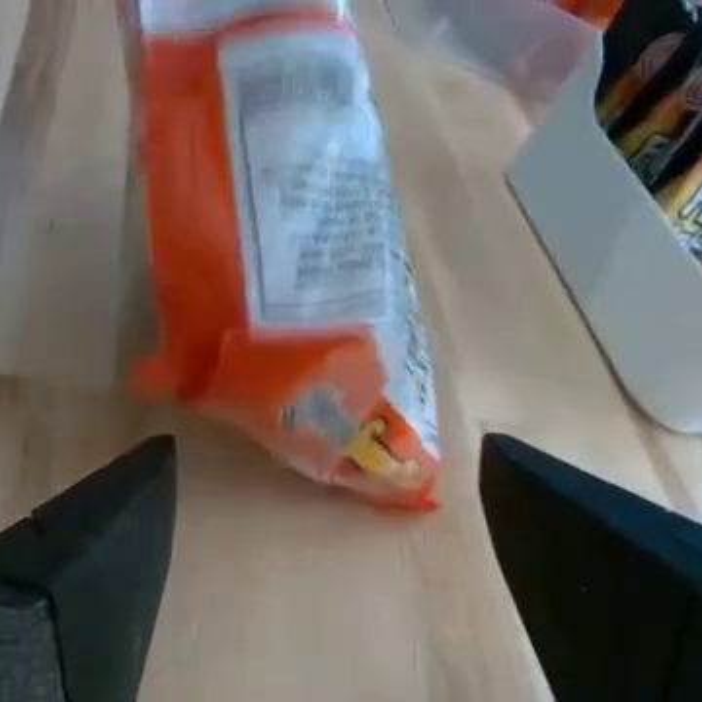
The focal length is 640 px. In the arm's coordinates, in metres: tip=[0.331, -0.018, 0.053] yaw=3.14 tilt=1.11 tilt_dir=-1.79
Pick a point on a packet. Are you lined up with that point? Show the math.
Packet: pixel (293, 350)
Spot straight below the gripper: (212, 586)
Gap right in the image ≈ -0.014 m (measured parallel to the ground, though from here the point appears right of the landing spot)
Gap up in the image ≈ 0.012 m
Image right, in the arm's axes = (cos(yaw), sin(yaw)) = (cos(3.14), sin(3.14)) = (-1.000, 0.002)
Image up, in the arm's axes = (-sin(yaw), cos(yaw)) = (-0.002, -1.000)
Move = gap right × image right + gap up × image up = -0.014 × (-1.000, 0.002) + 0.012 × (-0.002, -1.000) = (0.014, -0.012) m
New position = tip + move = (0.331, -0.018) + (0.014, -0.012) = (0.345, -0.030) m
Length of the move = √(0.014² + (-0.012)²) = 0.018 m
Lined up (within 0.02 m)? 0.018 < 0.02, so yes
